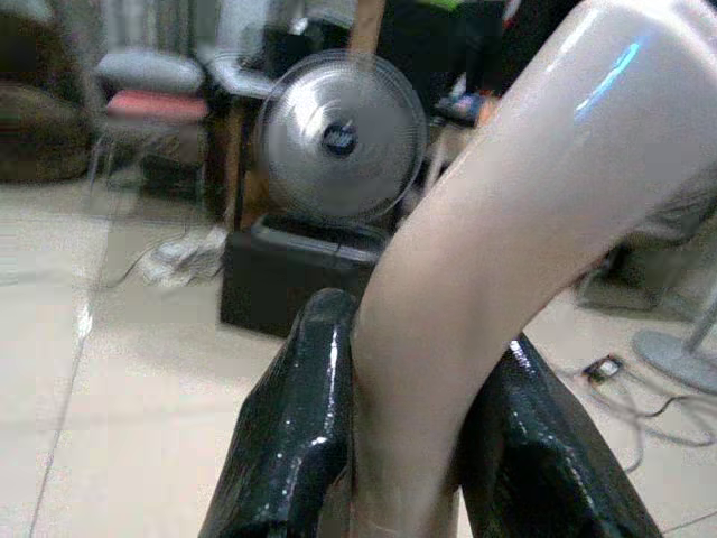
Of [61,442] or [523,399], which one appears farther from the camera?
[61,442]

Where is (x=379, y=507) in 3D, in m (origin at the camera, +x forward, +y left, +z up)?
(0.074, -0.003, -0.039)

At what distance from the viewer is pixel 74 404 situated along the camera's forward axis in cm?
95.3

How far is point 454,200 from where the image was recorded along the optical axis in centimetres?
6.1

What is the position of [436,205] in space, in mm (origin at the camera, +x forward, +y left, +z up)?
(63, -11, 8)

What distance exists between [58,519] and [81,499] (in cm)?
4.0

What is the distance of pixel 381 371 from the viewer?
6.6 centimetres

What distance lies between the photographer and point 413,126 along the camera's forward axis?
3.520 feet

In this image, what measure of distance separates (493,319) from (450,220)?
0.048 ft

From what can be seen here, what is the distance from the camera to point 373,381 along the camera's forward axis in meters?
0.067

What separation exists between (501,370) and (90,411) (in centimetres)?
109.6

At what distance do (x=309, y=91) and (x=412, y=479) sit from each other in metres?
1.119

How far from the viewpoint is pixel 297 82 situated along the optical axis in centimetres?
108.9

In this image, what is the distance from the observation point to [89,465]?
0.869 metres

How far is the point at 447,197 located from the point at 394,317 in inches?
0.71

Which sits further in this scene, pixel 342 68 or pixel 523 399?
pixel 342 68

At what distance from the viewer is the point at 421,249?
0.062m

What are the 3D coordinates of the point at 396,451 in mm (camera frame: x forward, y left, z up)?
(69, -6, -28)

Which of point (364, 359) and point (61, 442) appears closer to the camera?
point (364, 359)

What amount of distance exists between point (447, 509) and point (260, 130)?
1.141 meters

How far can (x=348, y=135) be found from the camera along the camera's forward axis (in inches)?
42.98
